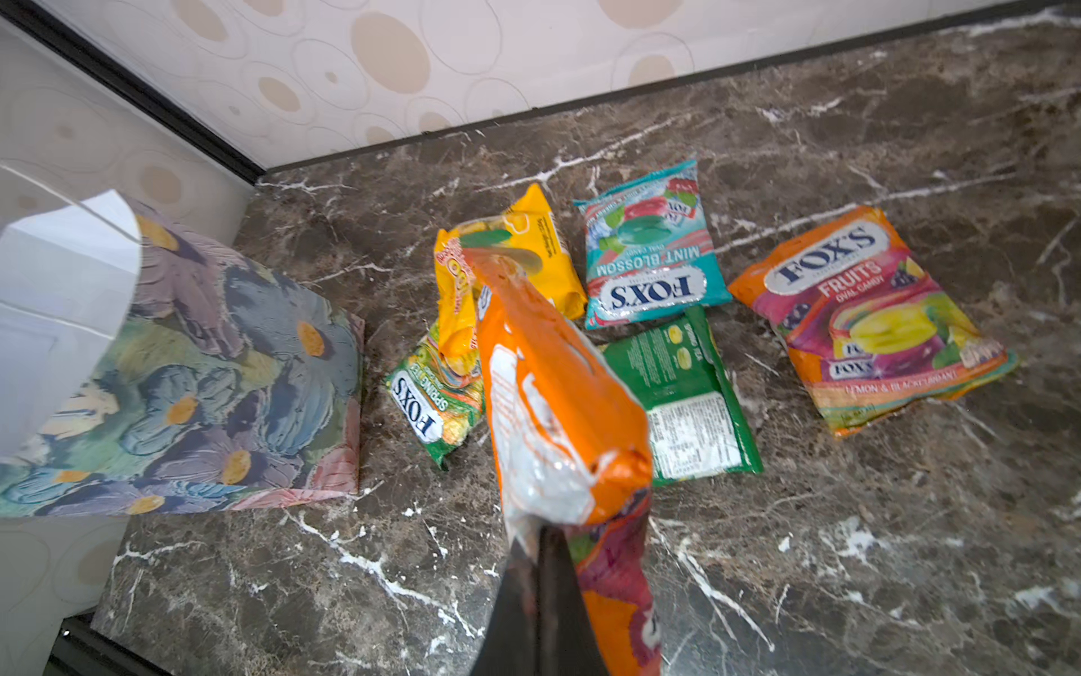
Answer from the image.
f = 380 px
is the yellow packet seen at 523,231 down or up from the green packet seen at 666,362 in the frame Up
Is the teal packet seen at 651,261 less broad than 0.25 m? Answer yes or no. Yes
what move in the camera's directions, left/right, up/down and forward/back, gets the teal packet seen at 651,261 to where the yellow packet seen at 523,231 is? Left by 0.122 m, up by 0.033 m, forward by 0.021 m
